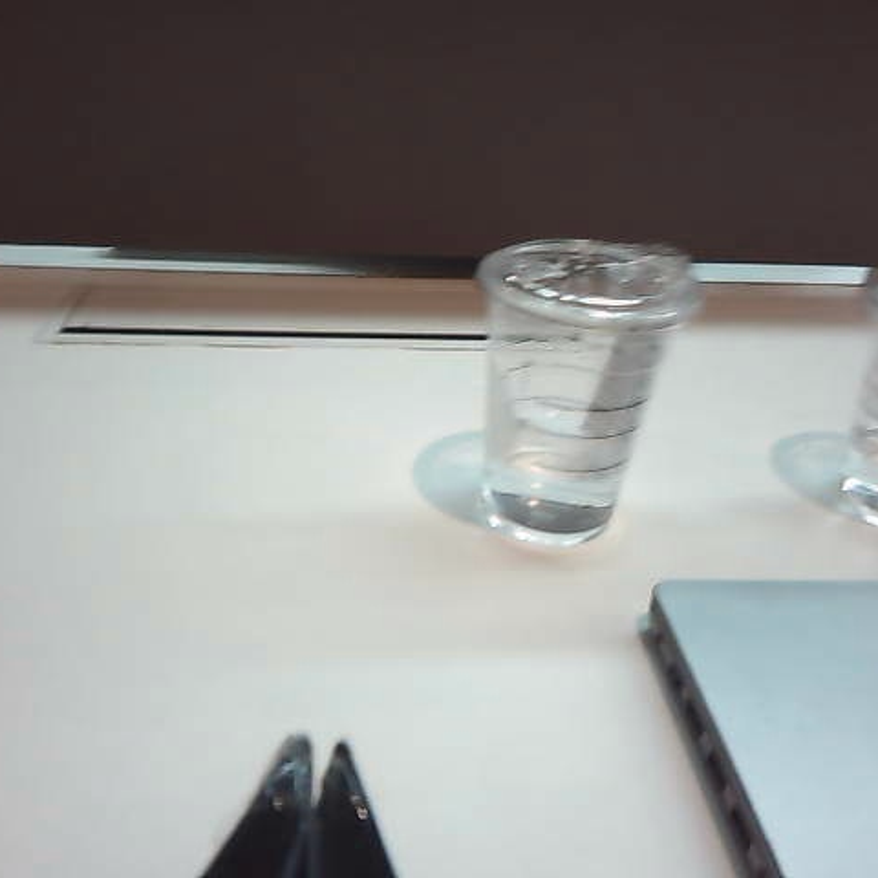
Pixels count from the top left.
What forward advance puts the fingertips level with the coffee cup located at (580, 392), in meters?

0.256

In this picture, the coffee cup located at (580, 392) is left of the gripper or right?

right

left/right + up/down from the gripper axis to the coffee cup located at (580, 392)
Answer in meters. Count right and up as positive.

0.084, -0.074

